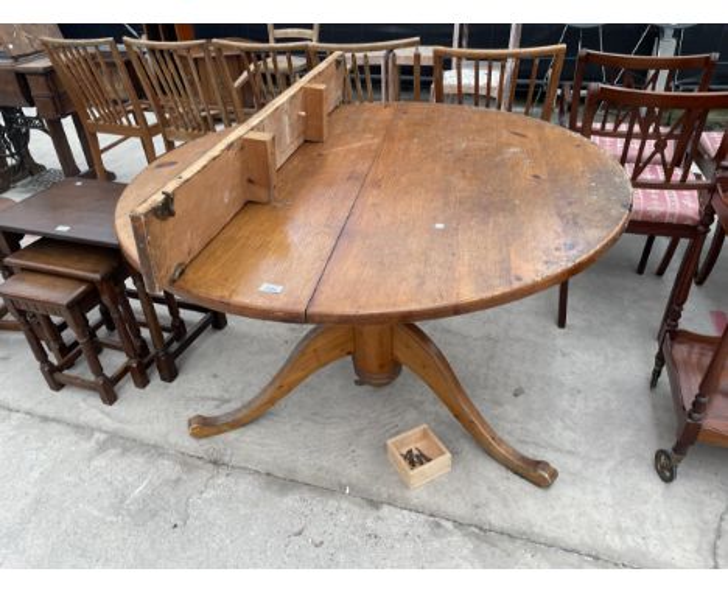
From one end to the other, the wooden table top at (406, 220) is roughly 1.08 meters.
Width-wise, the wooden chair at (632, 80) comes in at 0.49 meters.
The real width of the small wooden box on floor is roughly 0.15 meters.
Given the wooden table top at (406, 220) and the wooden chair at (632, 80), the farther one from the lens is the wooden chair.
